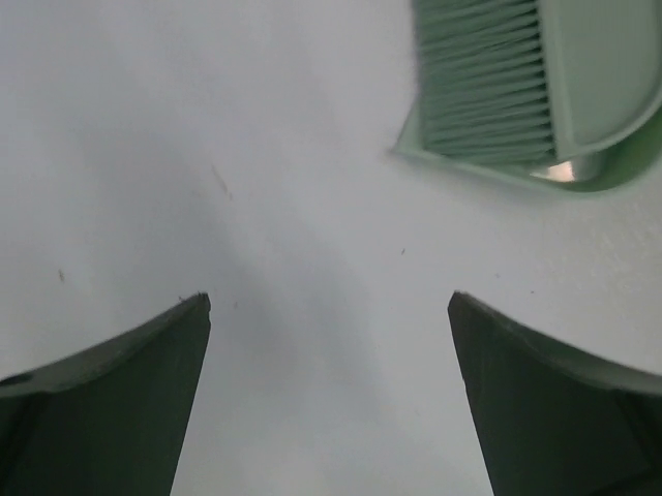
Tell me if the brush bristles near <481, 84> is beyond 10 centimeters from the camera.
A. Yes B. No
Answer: A
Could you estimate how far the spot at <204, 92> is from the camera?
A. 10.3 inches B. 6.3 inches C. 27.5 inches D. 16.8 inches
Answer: A
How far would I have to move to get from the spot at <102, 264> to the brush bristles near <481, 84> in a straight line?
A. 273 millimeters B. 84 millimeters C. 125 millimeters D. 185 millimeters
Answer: A
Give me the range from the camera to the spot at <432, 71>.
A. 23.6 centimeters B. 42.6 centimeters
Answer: A
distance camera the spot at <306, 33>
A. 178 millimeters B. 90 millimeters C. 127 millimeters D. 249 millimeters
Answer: D
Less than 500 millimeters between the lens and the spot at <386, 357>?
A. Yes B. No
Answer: A
